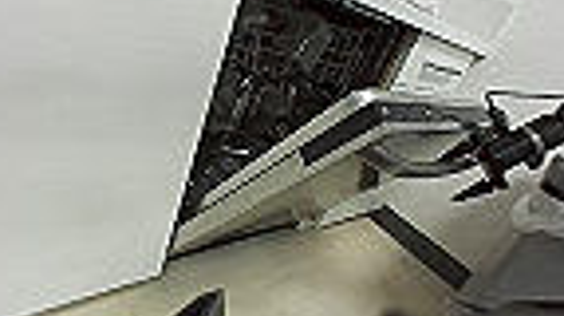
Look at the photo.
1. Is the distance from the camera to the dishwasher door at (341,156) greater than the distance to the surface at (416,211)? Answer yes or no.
No
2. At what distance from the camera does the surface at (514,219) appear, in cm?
93.4 centimeters
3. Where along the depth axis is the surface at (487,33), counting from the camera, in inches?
53.0 inches
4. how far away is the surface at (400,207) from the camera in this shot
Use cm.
166.7 centimeters
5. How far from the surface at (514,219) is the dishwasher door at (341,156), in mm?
638 millimeters
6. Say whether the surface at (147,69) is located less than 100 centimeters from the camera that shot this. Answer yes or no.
Yes
